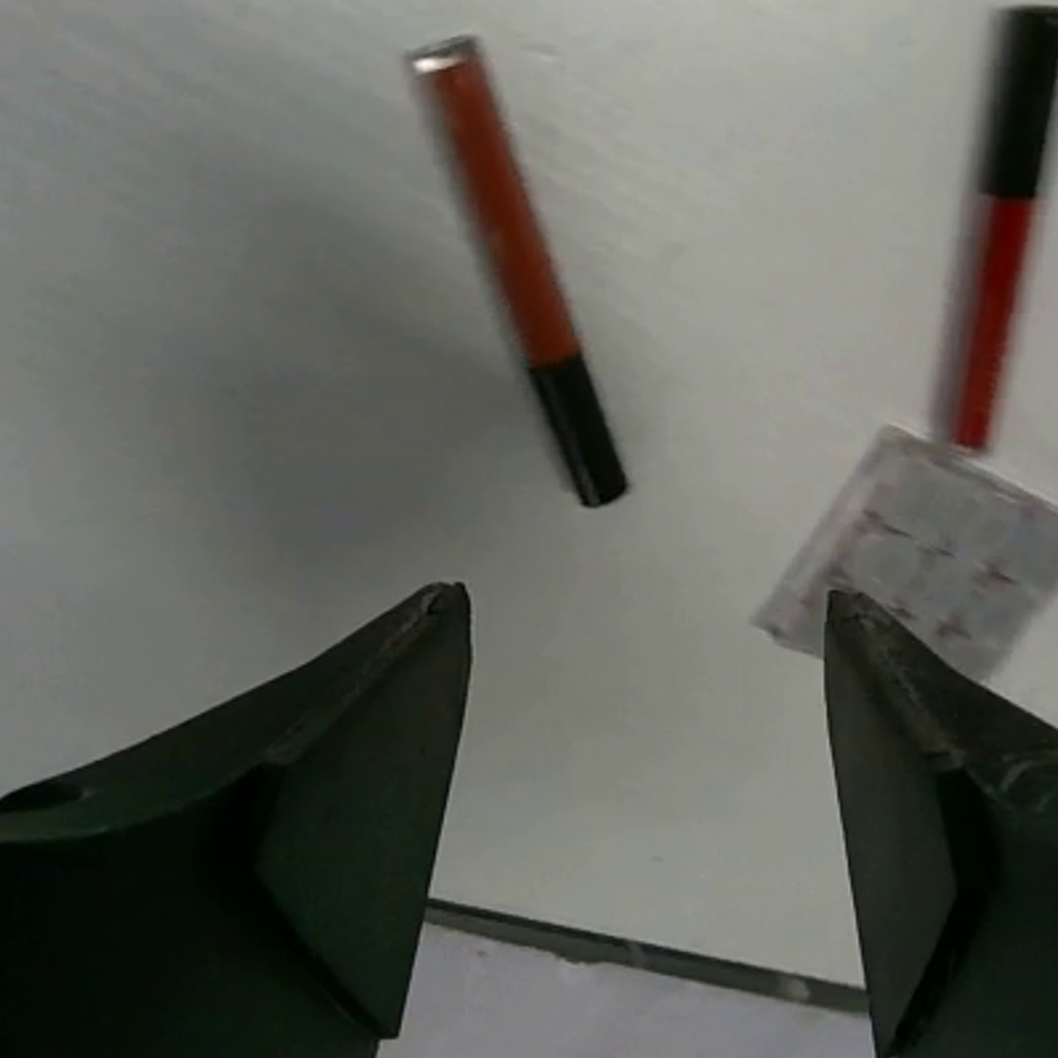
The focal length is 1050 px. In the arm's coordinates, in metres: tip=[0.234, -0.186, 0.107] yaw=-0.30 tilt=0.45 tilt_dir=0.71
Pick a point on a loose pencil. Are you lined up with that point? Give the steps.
Loose pencil: at (519, 272)
Spot straight below the gripper: (553, 373)
Error right in the image ≈ -0.005 m
Error up in the image ≈ 0.023 m
Image right, in the arm's axes = (cos(yaw), sin(yaw)) = (cos(-0.30), sin(-0.30)) = (0.955, -0.296)
Image up, in the arm's axes = (-sin(yaw), cos(yaw)) = (0.296, 0.955)
Move = error right × image right + error up × image up = -0.005 × (0.955, -0.296) + 0.023 × (0.296, 0.955) = (0.002, 0.023) m
Goal = tip + move = (0.234, -0.186) + (0.002, 0.023) = (0.236, -0.163) m
Length of the move = √(0.002² + 0.023²) = 0.023 m
Lined up (within 0.02 m)? 0.023 ≥ 0.02, so no
